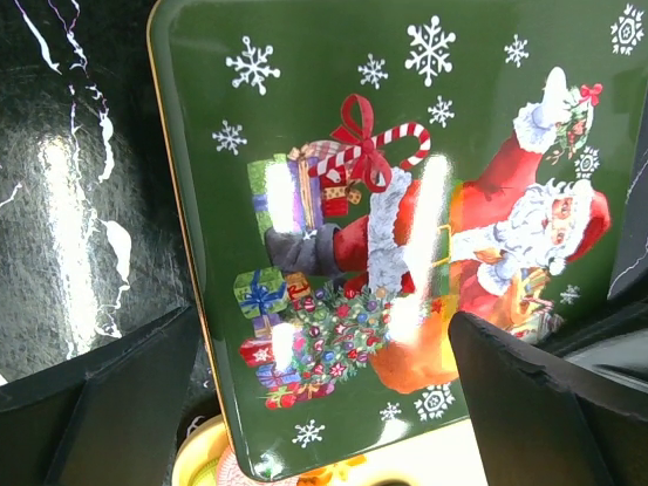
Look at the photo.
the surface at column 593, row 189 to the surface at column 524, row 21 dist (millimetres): 69
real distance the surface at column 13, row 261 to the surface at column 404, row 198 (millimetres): 153
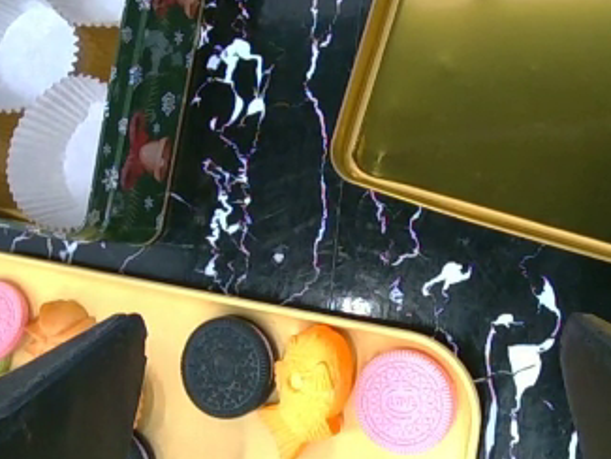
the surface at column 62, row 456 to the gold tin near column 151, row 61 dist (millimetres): 259
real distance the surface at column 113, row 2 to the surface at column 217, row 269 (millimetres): 136
